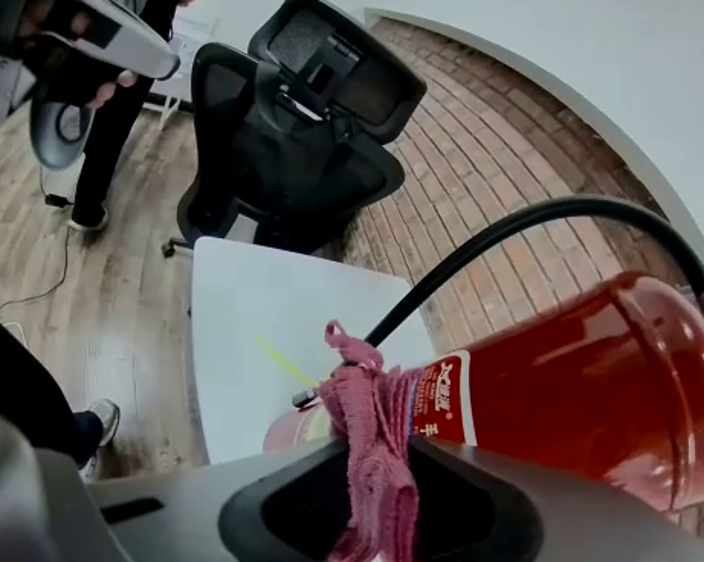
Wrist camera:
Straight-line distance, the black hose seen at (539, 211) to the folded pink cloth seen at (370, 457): 170 millimetres.
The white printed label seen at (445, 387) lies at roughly 103 millimetres from the camera.
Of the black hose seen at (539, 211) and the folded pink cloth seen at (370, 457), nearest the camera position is the folded pink cloth.
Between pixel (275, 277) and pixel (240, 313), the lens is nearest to pixel (240, 313).
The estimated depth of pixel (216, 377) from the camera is 289 millimetres.
